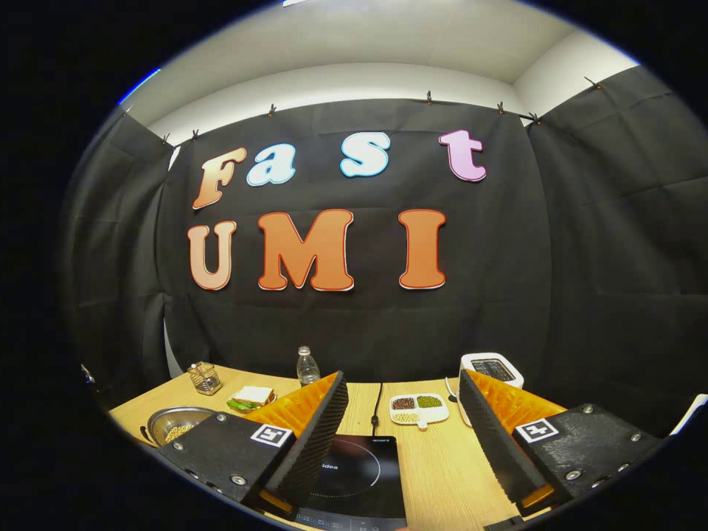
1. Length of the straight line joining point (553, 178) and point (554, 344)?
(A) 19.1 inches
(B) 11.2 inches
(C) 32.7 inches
C
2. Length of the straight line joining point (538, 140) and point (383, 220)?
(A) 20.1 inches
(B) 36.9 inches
B
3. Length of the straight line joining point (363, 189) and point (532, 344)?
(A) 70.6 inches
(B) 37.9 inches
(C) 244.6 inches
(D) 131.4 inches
B
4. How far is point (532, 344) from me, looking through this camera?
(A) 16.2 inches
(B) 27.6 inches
B
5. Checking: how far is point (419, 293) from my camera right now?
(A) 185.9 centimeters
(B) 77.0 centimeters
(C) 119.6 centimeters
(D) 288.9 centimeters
B
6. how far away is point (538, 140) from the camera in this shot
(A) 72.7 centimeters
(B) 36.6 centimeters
A
